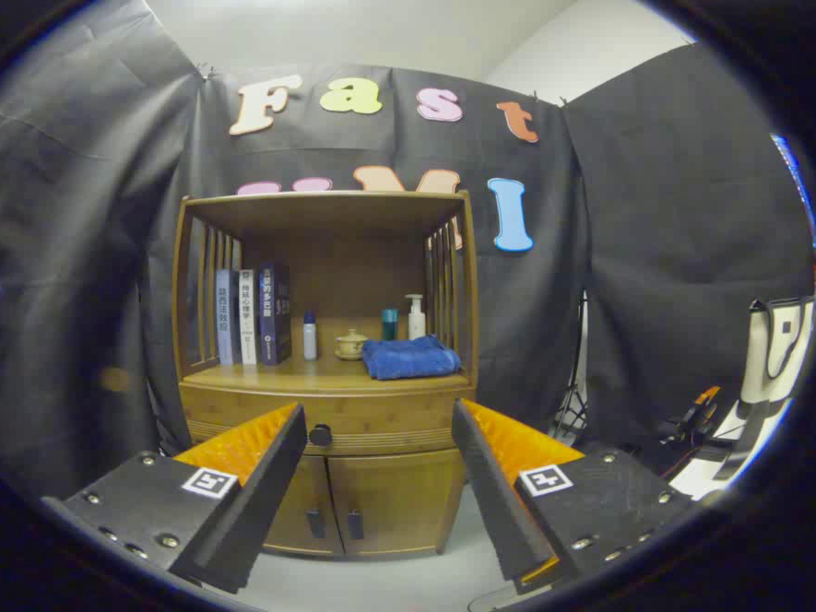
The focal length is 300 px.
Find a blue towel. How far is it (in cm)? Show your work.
Position in the image: (400, 359)
Edges: (363, 360), (455, 353)
Span in the image = sqrt((455 - 363)^2 + (360 - 353)^2) = 92 px
Real span ≈ 18.0 cm
Depth = focal length * real span / span in the image = 300 * 18.0 / 92 = 58.7 cm
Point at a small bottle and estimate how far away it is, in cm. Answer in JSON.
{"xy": [310, 320], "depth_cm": 75.7}
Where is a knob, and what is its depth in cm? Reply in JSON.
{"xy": [318, 435], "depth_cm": 43.0}
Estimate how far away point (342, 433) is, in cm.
46.6
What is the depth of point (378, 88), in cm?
99.4
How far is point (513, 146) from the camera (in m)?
1.06
